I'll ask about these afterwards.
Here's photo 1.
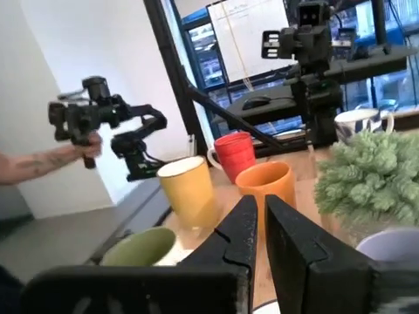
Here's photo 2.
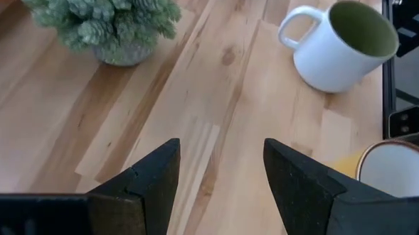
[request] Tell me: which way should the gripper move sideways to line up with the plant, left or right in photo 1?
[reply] right
